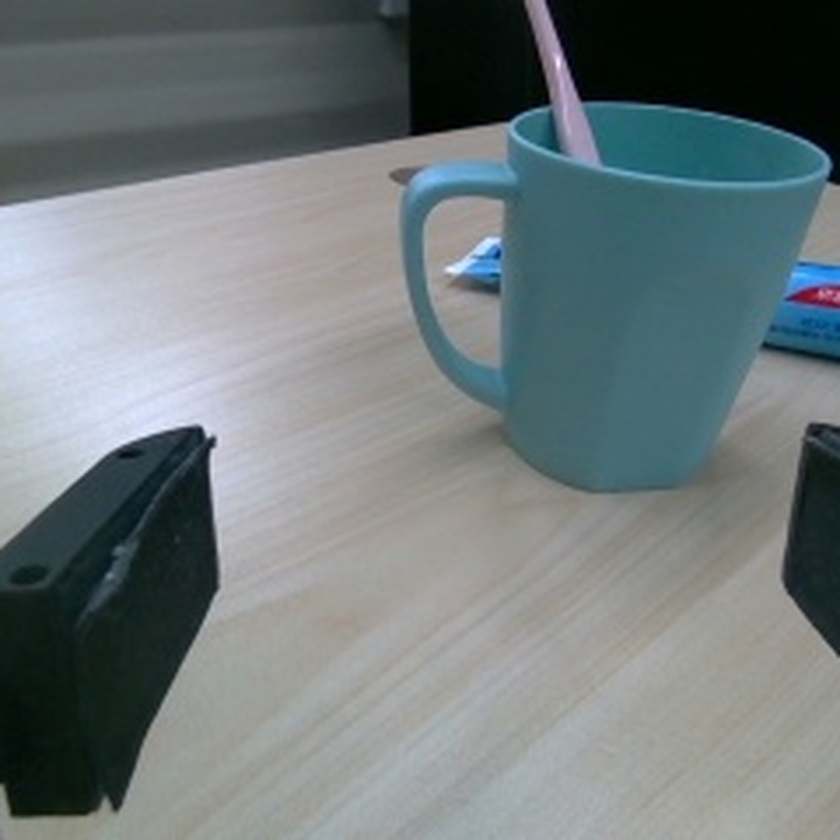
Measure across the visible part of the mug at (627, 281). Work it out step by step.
True size ≈ 10.7 cm
Endpoints: (420, 171), (757, 351)
Size in the image = √((757 - 420)² + (351 - 171)²) = 382 px
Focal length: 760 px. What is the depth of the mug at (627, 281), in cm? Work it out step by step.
Distance = focal length · true size / size in the image = 760 · 10.7 / 382 = 21.3 cm
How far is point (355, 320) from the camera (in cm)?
32.7
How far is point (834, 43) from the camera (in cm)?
88.5
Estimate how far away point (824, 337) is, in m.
0.309
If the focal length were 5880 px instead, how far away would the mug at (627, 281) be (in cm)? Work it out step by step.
Distance = focal length · true size / size in the image = 5880 · 10.7 / 382 = 164.7 cm
